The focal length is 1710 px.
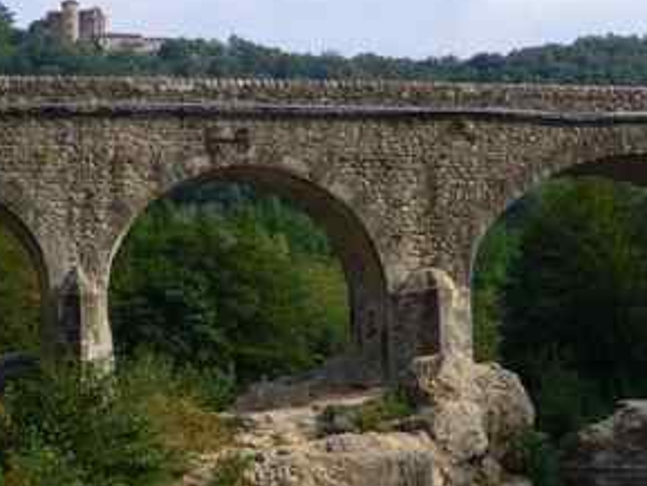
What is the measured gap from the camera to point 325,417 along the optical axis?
25021 millimetres

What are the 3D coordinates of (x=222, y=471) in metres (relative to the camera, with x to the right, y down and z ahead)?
(-1.34, 3.05, 22.80)

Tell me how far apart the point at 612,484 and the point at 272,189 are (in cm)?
904

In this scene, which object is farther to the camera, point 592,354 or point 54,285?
point 592,354

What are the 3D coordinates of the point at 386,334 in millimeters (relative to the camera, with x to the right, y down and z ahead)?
(993, 1455, 27089)

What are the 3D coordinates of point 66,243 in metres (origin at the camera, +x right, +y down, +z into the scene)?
(-3.83, 0.00, 25.44)

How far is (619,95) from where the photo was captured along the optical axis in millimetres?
28497

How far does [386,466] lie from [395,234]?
14.9 feet

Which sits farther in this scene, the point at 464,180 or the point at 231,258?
the point at 231,258

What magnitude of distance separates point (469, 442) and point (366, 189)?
4.38 metres

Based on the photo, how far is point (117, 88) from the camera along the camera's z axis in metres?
25.8

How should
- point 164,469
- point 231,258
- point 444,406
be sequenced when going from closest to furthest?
point 164,469 → point 444,406 → point 231,258

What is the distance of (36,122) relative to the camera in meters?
25.4

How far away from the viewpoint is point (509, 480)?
26128 mm

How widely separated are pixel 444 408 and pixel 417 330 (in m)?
1.90

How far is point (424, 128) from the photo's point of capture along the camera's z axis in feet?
89.8

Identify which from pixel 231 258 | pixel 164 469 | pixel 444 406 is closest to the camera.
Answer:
pixel 164 469

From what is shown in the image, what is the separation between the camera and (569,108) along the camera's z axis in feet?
92.5

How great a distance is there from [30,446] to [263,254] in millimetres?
24905

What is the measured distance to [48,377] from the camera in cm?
2076

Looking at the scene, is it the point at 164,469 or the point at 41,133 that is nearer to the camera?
the point at 164,469

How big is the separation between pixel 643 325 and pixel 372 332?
18332 millimetres

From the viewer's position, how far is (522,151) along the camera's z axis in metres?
27.9
